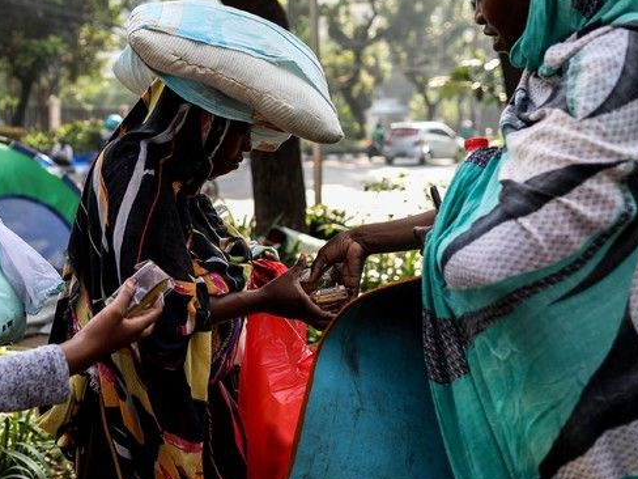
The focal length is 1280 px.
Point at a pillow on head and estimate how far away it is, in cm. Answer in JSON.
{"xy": [230, 68], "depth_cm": 188.7}
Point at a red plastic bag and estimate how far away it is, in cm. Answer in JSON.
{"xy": [271, 402], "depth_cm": 202.2}
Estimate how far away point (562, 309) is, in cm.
145.7
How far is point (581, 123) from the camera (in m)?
1.431
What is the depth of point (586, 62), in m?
1.450
